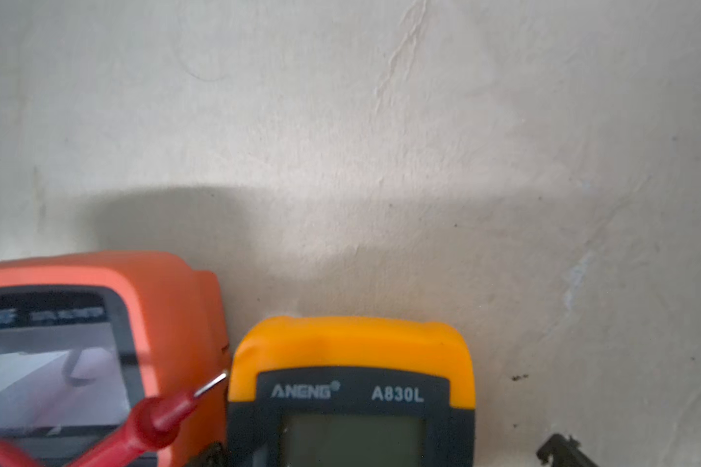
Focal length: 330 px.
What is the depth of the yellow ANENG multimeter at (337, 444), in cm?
9.0
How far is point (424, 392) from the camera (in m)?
0.09
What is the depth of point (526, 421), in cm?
11.9
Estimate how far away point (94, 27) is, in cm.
13.5
